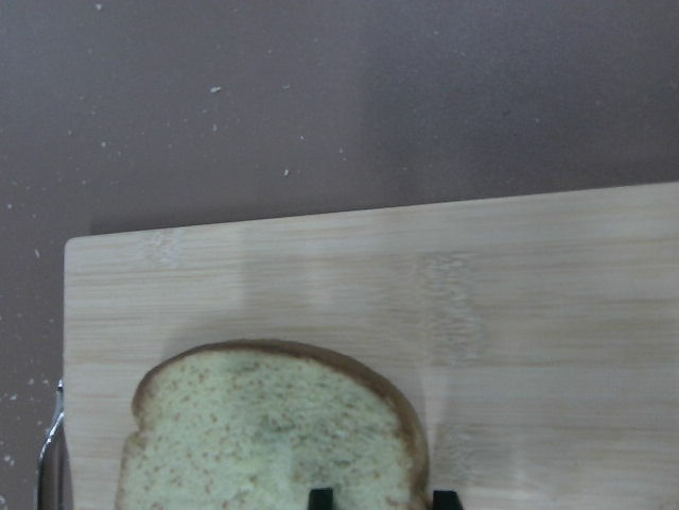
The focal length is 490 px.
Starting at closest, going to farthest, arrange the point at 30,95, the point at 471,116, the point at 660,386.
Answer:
the point at 660,386
the point at 471,116
the point at 30,95

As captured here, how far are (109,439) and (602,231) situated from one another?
0.198m

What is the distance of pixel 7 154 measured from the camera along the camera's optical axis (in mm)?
247

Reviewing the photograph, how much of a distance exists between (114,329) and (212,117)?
0.099 metres

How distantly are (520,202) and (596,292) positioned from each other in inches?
1.43

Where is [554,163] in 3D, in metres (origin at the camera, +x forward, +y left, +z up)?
(0.171, -0.074, 0.031)

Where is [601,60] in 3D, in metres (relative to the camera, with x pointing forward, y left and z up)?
(0.169, -0.090, 0.067)

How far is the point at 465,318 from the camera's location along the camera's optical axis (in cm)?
16.1

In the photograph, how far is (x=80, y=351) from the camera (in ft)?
0.673

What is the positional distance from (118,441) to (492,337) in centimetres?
15.1

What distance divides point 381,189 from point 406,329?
0.182 feet

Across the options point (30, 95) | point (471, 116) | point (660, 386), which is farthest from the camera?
point (30, 95)

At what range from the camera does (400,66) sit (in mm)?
190

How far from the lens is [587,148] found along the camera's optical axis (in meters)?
0.168

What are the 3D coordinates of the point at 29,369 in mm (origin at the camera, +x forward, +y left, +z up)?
(233, 148, -55)

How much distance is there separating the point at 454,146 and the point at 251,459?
13.0cm

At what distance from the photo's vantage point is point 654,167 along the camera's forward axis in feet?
0.531

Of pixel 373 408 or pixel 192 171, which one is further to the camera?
pixel 192 171

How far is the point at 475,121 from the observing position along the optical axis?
18.0 cm

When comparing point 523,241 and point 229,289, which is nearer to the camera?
point 523,241

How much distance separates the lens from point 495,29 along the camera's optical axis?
7.10 inches

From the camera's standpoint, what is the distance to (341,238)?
0.176m

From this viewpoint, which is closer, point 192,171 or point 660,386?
point 660,386
